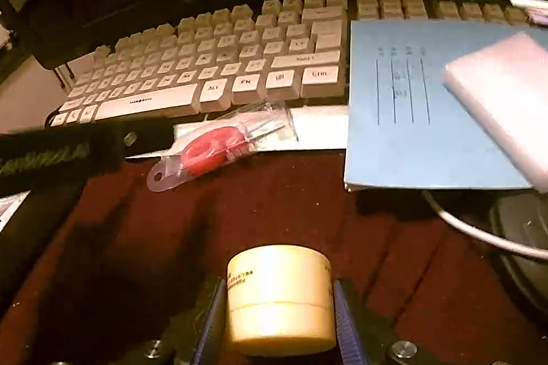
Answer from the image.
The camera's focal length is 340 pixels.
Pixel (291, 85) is 0.027 meters above the table.
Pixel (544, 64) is 0.050 meters above the table.
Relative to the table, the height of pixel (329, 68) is 0.030 meters.
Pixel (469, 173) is 0.022 meters above the table.
